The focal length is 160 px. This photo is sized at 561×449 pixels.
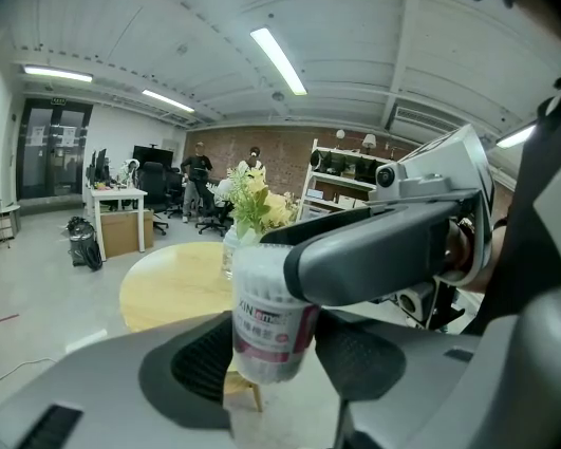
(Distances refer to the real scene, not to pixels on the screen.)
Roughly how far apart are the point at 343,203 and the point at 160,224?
3226mm

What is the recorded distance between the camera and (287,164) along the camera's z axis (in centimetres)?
345.3

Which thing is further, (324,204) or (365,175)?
(324,204)

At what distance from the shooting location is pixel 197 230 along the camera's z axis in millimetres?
2839

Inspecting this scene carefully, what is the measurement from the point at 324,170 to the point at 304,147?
3.153 feet

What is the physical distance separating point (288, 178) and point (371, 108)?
84.61 inches

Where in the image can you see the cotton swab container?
(274, 320)

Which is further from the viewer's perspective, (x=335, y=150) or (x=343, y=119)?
(x=343, y=119)

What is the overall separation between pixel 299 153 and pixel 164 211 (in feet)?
11.71

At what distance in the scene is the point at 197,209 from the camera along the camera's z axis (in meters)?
3.42

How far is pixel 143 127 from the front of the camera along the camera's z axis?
10.737ft

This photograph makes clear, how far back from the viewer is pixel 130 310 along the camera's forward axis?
0.24m

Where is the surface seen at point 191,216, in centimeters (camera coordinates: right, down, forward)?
(-225.9, -23.8, 372.7)

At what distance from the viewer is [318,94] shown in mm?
2461

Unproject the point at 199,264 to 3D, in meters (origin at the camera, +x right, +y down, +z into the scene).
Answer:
(-0.286, 0.140, 0.508)

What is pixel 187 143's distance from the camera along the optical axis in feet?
15.27

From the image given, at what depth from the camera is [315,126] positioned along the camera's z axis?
3.10 meters

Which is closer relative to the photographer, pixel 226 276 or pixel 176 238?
pixel 226 276
